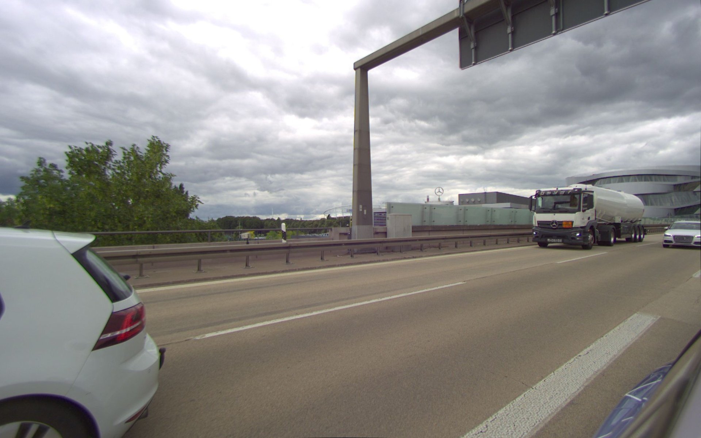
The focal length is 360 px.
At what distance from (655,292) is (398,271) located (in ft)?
17.6

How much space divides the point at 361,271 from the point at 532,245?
13076 millimetres

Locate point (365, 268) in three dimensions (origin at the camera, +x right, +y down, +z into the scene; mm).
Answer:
(578, 1489, 10558)

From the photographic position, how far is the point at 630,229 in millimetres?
22087

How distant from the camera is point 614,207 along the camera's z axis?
2068 centimetres

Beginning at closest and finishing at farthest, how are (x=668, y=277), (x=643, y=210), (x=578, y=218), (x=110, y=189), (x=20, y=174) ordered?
(x=668, y=277), (x=110, y=189), (x=20, y=174), (x=578, y=218), (x=643, y=210)

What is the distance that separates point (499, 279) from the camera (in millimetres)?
8754

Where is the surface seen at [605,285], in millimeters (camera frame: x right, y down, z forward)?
(5723, 1492, 7989)

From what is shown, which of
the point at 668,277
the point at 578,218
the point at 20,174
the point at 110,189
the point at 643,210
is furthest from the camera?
the point at 643,210

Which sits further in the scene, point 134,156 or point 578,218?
point 578,218

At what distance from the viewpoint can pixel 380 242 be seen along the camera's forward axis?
13204mm

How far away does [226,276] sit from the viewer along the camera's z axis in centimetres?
883

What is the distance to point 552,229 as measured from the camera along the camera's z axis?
18.1m

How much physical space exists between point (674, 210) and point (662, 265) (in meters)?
61.4

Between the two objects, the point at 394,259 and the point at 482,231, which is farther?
the point at 482,231

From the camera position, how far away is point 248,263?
35.0ft

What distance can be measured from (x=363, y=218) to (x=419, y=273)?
5.17 metres

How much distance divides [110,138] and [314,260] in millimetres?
6856

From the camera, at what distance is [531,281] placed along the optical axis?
27.7ft

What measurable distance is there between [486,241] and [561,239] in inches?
134

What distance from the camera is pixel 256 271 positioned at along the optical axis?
945cm

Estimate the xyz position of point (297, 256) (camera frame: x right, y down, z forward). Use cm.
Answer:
(-166, 135, 1242)
